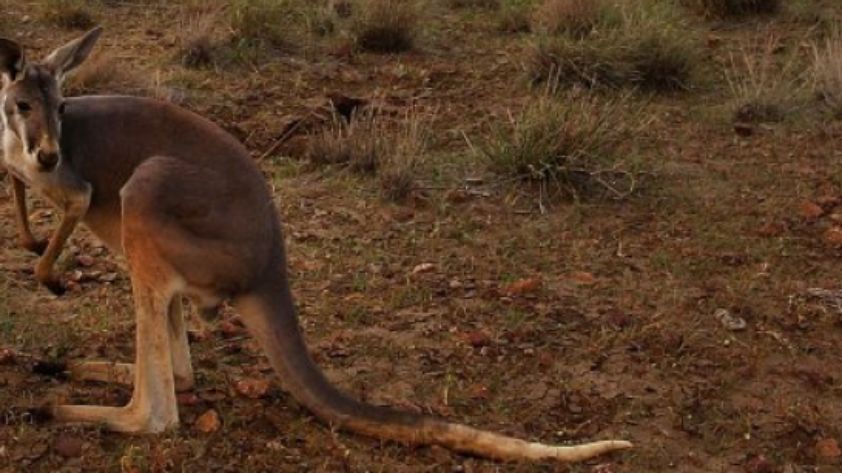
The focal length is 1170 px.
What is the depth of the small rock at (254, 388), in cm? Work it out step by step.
Endpoints: (233, 387), (270, 387)
Actual span ≈ 15.0 cm
Span in pixels = 270 - 233 = 37 px
Distance from the camera = focal length * actual span / span in pixels = 1170 * 15.0 / 37 = 474.3 cm
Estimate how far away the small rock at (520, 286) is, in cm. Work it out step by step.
Endpoints: (503, 289), (541, 282)
Actual span ≈ 19.2 cm
Span in pixels = sqrt((541 - 503)^2 + (289 - 282)^2) = 39 px
Distance from the camera = focal length * actual span / span in pixels = 1170 * 19.2 / 39 = 576.0 cm
